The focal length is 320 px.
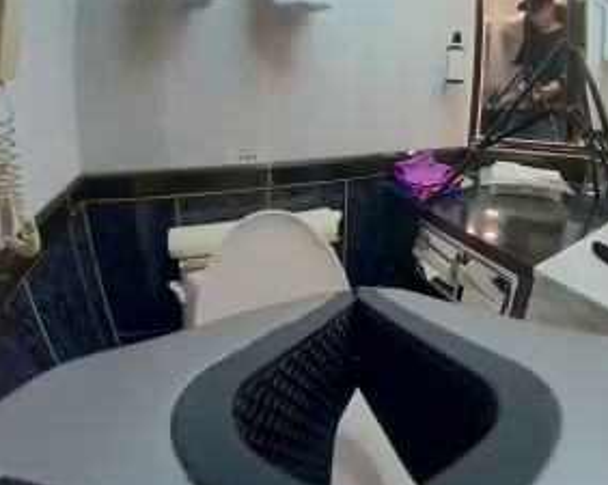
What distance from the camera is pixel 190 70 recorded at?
2.190ft

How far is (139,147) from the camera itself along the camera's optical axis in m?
0.721

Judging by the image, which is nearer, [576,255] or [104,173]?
[576,255]

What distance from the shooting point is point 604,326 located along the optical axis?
41.6cm

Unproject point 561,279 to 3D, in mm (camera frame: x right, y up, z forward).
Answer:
(433, -94, 484)

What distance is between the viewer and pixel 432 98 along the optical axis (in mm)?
883

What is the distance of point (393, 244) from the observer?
99.3cm

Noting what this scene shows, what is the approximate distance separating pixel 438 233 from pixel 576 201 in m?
0.438

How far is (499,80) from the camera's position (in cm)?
91.6

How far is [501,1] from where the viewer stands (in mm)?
770

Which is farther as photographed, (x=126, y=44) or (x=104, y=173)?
(x=104, y=173)

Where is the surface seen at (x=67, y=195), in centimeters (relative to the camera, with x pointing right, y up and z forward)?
(-49.7, 6.7, 63.2)

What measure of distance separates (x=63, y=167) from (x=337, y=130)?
0.659 m

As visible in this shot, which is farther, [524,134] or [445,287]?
[524,134]

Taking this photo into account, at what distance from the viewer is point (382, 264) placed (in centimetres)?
110.7

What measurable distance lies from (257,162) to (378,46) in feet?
1.515

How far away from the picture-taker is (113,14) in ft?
1.835

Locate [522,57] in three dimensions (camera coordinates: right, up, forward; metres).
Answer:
(0.790, 0.620, 0.874)

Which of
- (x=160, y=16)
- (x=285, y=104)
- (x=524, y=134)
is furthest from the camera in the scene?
(x=524, y=134)

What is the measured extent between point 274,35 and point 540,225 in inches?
31.12

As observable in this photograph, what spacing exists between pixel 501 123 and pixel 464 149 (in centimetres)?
42.8

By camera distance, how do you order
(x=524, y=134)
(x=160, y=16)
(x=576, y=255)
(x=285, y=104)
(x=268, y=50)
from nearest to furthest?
(x=576, y=255), (x=160, y=16), (x=268, y=50), (x=285, y=104), (x=524, y=134)

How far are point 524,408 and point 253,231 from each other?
2.180ft
